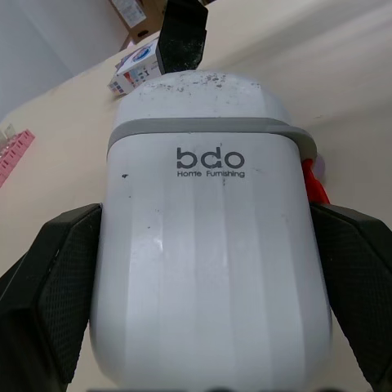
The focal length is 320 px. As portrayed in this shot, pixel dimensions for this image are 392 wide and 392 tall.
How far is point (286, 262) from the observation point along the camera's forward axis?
77 mm

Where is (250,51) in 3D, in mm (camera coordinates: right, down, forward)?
(67, -176, 392)

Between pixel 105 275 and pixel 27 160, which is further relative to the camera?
pixel 27 160

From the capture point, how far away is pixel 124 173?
0.090 m

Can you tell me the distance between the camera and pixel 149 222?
0.081 metres

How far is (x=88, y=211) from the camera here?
88 millimetres

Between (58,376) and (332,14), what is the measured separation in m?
0.425

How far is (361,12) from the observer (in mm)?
336

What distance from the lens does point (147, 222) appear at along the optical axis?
81mm

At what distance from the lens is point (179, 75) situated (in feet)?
0.363

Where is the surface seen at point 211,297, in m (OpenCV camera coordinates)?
(0.003, 0.023, 0.072)

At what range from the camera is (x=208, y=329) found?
0.228 ft

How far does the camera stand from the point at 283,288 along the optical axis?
0.074 metres

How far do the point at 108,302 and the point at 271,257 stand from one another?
0.130 ft

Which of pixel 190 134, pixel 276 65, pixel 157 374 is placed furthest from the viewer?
pixel 276 65

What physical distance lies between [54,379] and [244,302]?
45mm

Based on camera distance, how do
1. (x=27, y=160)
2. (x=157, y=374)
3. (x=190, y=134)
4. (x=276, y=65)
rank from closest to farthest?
(x=157, y=374)
(x=190, y=134)
(x=276, y=65)
(x=27, y=160)

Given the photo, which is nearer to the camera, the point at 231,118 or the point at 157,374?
the point at 157,374

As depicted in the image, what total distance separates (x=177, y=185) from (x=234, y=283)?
0.029m

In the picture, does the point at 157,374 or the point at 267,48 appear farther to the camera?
the point at 267,48

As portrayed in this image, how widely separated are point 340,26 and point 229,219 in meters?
0.346

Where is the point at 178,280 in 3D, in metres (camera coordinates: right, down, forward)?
(-0.004, 0.019, 0.074)

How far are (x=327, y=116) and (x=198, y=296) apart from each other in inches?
8.61
